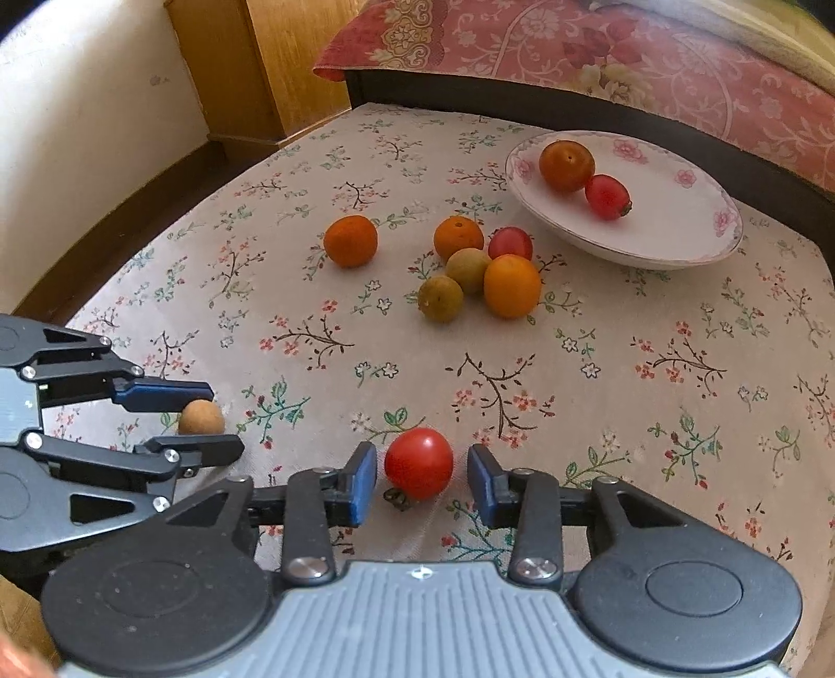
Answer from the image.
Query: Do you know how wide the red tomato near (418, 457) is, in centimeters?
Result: 2.5 centimeters
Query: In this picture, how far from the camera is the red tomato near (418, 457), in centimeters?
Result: 13.0 centimeters
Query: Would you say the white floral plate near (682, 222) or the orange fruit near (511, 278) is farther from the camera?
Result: the white floral plate
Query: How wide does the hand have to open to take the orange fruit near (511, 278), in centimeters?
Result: 3.0 centimeters
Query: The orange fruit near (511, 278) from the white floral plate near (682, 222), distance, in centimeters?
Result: 16.7 centimeters
